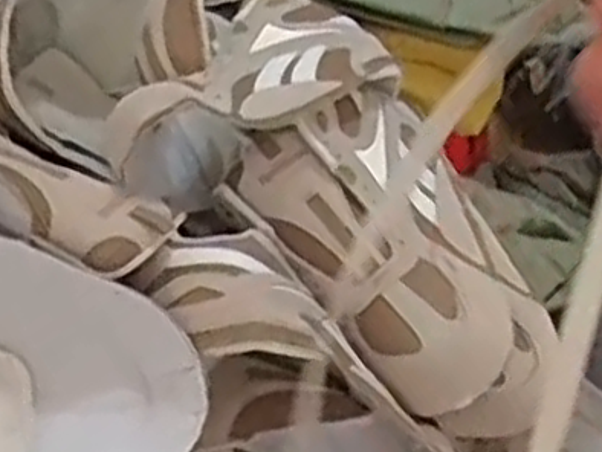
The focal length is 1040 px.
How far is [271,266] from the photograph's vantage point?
604 millimetres

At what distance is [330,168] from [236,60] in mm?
93

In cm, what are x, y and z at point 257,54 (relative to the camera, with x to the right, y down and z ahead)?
(-2.8, -11.3, 68.7)

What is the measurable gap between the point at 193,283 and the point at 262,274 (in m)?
0.040

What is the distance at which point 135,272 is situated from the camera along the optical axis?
58.0 cm

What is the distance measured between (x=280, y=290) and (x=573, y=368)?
12.77 inches

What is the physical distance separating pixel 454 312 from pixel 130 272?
0.642 ft

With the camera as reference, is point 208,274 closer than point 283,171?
Yes

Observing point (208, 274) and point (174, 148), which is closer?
point (208, 274)

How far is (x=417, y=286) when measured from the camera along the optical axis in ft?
2.083

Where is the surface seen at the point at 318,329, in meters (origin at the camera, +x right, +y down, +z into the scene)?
(0.010, 0.059, 0.590)

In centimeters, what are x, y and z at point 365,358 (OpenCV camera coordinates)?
(4.0, 8.1, 63.6)

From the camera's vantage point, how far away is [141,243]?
575 millimetres

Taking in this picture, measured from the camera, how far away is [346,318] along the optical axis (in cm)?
64.6

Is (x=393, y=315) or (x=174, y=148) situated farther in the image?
(x=174, y=148)

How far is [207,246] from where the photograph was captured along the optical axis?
0.603 metres

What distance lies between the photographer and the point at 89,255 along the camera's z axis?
562 millimetres

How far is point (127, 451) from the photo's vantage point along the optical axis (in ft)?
1.786

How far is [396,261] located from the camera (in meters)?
0.642

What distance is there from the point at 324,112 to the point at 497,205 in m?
0.280

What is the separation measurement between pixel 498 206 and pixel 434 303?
30.1 cm
